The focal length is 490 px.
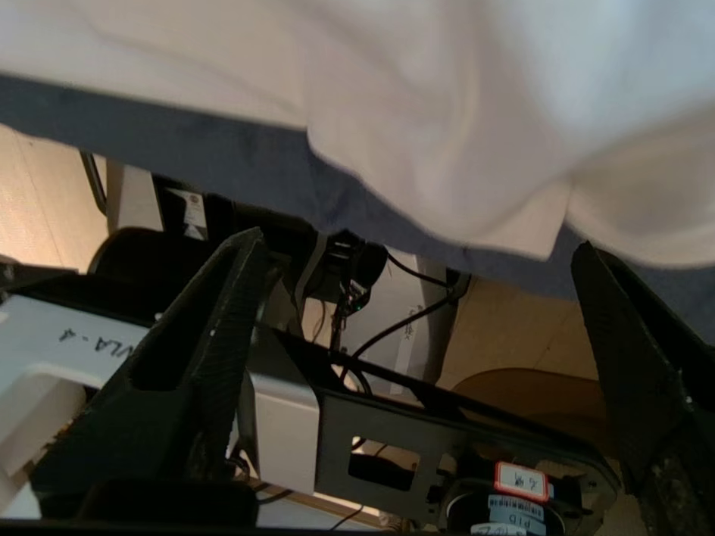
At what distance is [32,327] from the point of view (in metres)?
0.404

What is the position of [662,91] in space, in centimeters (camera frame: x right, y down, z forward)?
(7.8, -4.5, 12.3)

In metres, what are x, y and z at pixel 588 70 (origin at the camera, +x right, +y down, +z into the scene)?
(0.059, -0.051, 0.124)

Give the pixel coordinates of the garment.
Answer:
[422,110]

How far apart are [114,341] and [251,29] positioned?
1.006 ft

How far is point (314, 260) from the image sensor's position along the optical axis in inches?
29.67

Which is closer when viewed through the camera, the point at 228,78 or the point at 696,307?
the point at 228,78

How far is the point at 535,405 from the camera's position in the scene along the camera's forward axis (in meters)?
1.081

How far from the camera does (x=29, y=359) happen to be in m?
0.384

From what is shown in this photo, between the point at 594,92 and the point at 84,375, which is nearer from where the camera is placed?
the point at 594,92

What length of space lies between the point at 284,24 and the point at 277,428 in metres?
0.312

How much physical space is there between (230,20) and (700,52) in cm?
14.6

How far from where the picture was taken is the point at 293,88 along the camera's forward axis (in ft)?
0.603

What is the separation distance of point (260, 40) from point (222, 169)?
0.102 metres

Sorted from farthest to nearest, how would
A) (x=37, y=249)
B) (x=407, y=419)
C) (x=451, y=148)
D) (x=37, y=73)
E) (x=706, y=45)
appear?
(x=37, y=249), (x=407, y=419), (x=37, y=73), (x=451, y=148), (x=706, y=45)

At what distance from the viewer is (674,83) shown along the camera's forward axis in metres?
0.121

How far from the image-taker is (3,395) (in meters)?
0.364

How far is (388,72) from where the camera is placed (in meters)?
0.160
